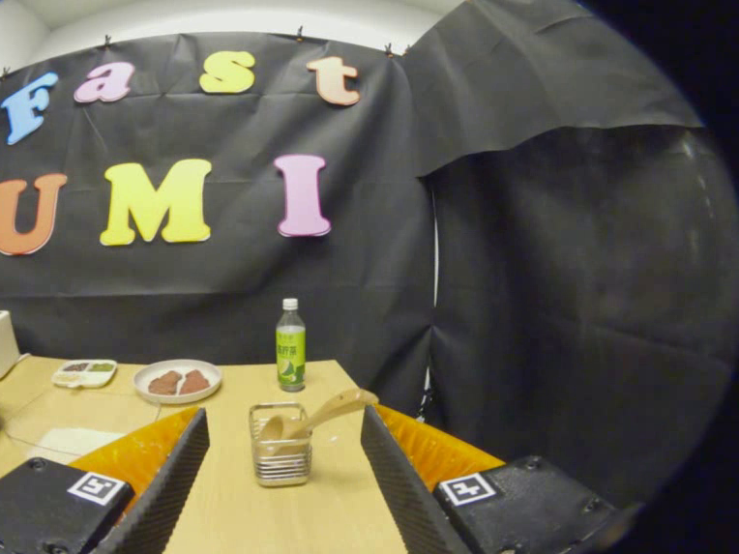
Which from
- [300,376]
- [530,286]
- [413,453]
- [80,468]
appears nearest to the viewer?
[80,468]

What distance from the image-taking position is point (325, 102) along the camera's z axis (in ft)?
3.186

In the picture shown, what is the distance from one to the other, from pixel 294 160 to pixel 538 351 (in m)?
0.965

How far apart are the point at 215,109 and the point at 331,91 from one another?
436mm

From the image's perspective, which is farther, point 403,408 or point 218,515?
point 403,408

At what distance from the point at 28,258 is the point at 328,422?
102.2 centimetres

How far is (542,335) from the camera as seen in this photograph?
71.5cm

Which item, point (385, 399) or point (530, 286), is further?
point (385, 399)

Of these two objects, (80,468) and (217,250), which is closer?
(80,468)

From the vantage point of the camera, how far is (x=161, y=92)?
0.719 metres

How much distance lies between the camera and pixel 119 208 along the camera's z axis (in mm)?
690

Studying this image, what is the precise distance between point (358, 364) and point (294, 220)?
0.567 m

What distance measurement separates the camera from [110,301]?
676mm

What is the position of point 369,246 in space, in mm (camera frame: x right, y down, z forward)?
(1, -114, 1010)

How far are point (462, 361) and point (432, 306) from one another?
244mm

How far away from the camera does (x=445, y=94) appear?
88.6cm

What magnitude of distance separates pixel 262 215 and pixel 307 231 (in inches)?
5.88

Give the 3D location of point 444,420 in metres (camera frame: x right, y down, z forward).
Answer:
(0.311, 0.578, 1.011)

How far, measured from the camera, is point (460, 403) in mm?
950

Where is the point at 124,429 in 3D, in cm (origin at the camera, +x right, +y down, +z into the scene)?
(-38.2, 29.2, 32.6)

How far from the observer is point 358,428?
18.07 inches

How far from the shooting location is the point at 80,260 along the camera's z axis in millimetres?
621

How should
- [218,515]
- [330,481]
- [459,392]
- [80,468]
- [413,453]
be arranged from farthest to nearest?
[459,392] → [330,481] → [218,515] → [413,453] → [80,468]
